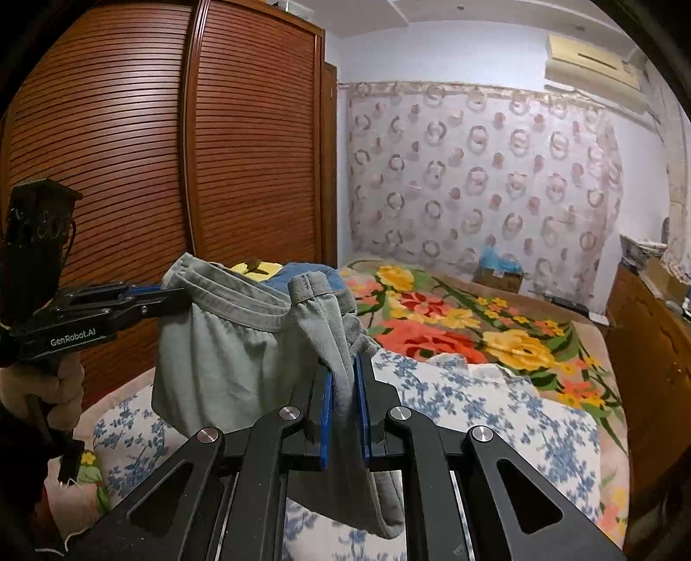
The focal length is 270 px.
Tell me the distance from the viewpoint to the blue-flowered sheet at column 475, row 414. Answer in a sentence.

Measured from the camera, the blue-flowered sheet at column 475, row 414 is 317 mm away.

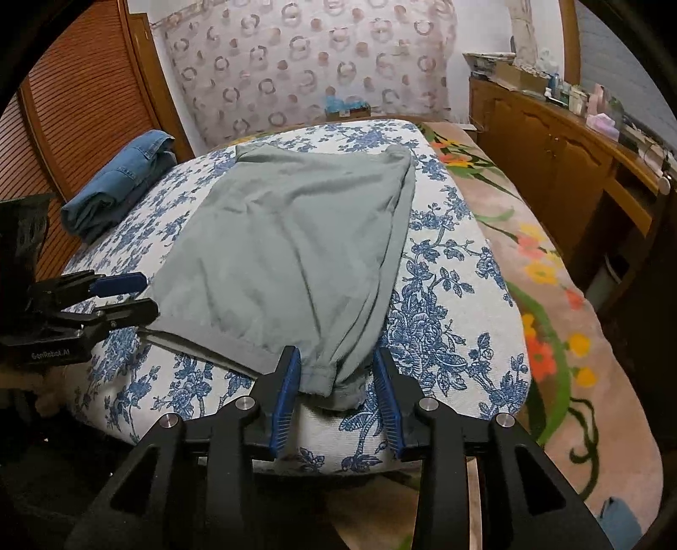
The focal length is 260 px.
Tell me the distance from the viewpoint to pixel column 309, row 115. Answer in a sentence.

Measured from the camera, pixel column 309, row 115 is 1749 mm away.

